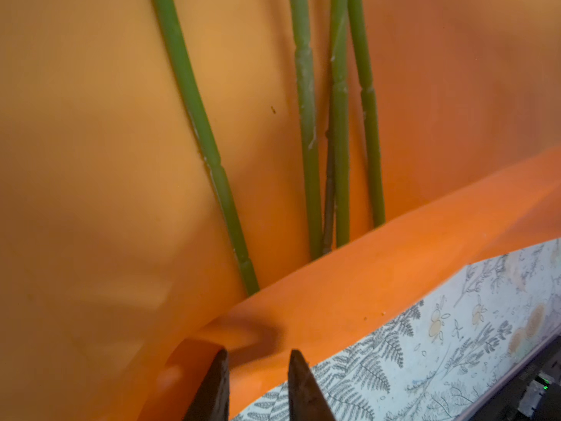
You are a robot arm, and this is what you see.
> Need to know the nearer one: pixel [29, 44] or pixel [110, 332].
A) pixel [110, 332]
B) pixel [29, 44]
B) pixel [29, 44]
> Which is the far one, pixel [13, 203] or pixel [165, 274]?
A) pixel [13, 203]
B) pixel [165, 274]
B) pixel [165, 274]
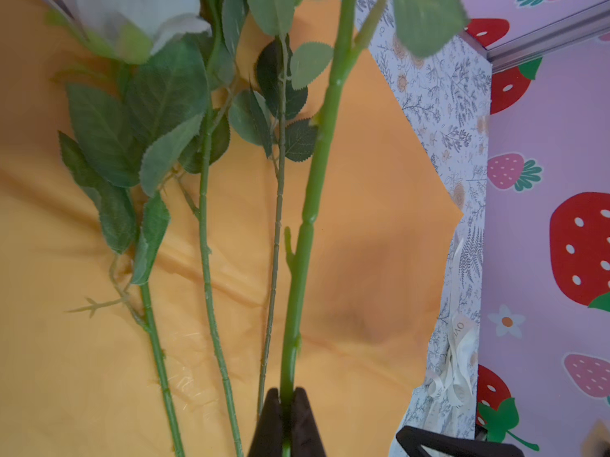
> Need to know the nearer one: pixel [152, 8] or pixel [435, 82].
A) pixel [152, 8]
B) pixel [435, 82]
A) pixel [152, 8]
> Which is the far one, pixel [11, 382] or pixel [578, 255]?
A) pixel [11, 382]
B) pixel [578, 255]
B) pixel [578, 255]
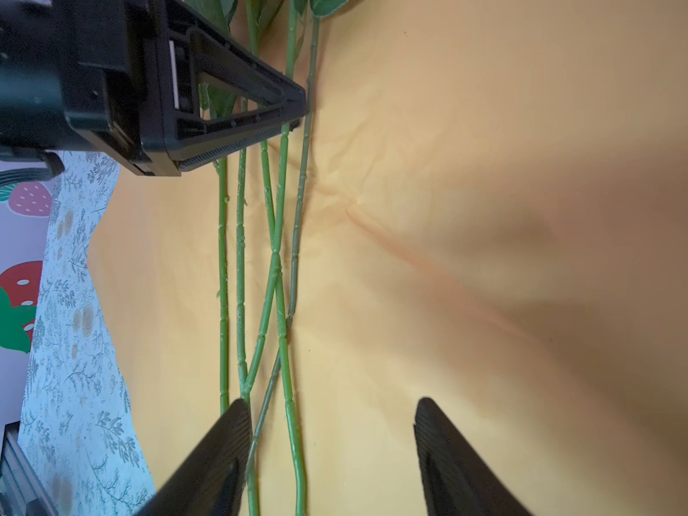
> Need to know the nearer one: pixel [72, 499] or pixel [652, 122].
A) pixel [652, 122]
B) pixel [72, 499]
A) pixel [652, 122]
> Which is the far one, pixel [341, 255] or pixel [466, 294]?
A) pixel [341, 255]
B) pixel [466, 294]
A) pixel [341, 255]
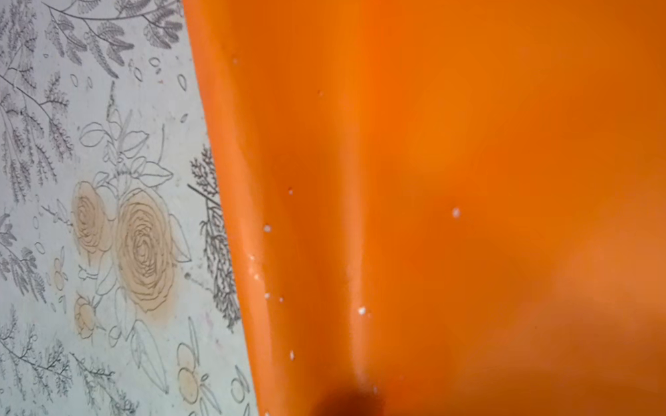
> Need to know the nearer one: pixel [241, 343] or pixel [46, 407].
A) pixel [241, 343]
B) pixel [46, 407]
A) pixel [241, 343]
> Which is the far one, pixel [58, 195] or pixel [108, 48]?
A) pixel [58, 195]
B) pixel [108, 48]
A) pixel [58, 195]
